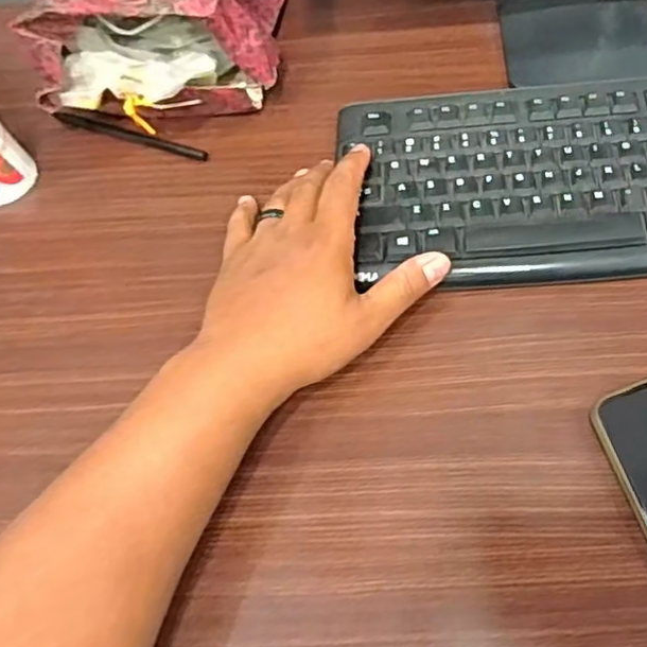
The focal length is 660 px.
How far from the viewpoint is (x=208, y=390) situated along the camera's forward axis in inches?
13.71

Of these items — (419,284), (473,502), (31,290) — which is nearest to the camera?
(473,502)

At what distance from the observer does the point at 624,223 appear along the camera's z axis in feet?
1.21

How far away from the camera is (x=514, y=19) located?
49.0 cm

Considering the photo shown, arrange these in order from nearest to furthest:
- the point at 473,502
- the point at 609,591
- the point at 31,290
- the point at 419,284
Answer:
the point at 609,591 < the point at 473,502 < the point at 419,284 < the point at 31,290

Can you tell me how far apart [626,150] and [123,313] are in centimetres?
33.8

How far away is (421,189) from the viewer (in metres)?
0.42

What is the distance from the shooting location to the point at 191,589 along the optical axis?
364 mm

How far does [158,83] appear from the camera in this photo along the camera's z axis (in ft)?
1.58

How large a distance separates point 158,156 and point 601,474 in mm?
377

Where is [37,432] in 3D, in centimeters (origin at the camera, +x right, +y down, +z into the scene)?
(-15.5, 6.0, 43.4)

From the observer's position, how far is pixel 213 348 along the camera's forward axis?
14.25 inches

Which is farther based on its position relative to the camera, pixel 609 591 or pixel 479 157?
pixel 479 157

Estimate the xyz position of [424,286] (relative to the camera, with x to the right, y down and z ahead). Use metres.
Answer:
(0.062, -0.022, 0.384)

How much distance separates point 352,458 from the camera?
0.37 m

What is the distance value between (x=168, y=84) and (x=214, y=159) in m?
0.06

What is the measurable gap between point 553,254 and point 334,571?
8.37 inches

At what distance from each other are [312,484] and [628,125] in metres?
0.30

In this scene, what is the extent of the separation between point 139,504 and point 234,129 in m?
0.29

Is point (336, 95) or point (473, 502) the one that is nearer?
point (473, 502)

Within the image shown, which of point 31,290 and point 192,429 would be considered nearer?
point 192,429

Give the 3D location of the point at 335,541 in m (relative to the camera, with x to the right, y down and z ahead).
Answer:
(0.011, 0.111, 0.356)

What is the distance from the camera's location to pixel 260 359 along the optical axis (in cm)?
35.5
